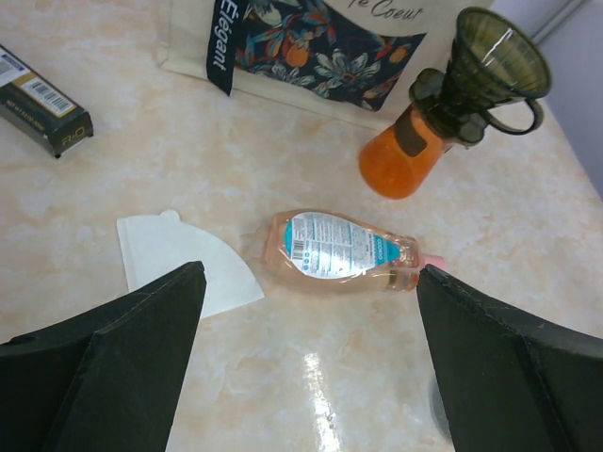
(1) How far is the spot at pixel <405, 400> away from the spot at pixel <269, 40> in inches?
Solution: 16.4
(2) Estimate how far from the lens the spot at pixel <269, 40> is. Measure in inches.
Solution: 16.3
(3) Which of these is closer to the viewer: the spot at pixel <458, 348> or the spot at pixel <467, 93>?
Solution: spot at pixel <458, 348>
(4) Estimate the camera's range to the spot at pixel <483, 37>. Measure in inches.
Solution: 13.9
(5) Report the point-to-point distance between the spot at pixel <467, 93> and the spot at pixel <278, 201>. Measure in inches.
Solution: 8.7
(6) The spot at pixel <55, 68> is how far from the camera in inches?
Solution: 15.5
